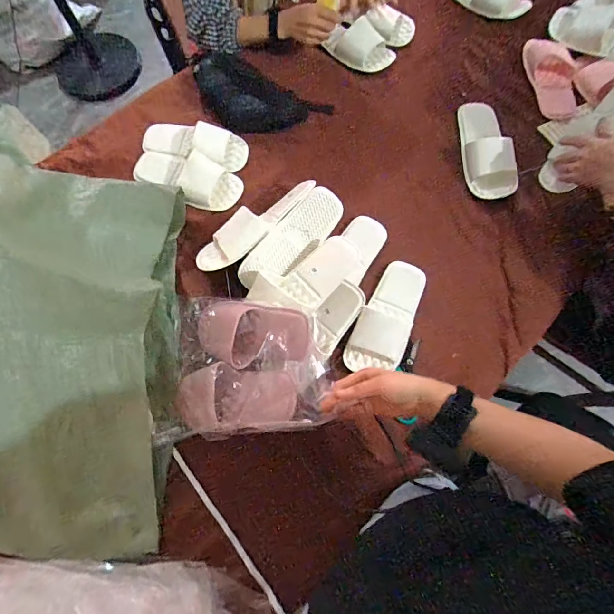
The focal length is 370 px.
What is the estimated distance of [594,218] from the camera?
2.161 ft

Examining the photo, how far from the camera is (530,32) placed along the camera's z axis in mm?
917

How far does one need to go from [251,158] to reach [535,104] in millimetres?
651

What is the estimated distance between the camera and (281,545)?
0.58 m

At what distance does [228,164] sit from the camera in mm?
815

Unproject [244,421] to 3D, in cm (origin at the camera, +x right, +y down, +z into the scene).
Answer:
(-9.4, 17.4, 56.5)

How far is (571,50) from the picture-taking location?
0.83 meters

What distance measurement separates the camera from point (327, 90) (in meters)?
0.88

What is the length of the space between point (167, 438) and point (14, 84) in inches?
82.75

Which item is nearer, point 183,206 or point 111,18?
point 183,206

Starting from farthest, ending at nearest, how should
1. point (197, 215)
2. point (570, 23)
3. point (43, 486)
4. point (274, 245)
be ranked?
1. point (570, 23)
2. point (197, 215)
3. point (274, 245)
4. point (43, 486)

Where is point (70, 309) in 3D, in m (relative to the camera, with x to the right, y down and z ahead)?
(-0.335, 0.003, 0.528)

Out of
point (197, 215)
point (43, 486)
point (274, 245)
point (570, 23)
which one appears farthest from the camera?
point (570, 23)

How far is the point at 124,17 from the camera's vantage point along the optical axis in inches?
80.21

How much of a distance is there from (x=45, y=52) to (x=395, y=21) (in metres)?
1.77

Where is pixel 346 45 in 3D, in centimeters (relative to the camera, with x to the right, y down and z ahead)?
(9.3, -61.6, 87.8)

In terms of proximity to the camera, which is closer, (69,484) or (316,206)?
(69,484)

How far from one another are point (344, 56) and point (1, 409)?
0.96 meters

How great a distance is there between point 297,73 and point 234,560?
1003 mm

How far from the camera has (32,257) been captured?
1.655ft

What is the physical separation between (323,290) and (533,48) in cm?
78.0

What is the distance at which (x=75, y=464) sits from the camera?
0.56 meters

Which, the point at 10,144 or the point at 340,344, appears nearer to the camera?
the point at 340,344
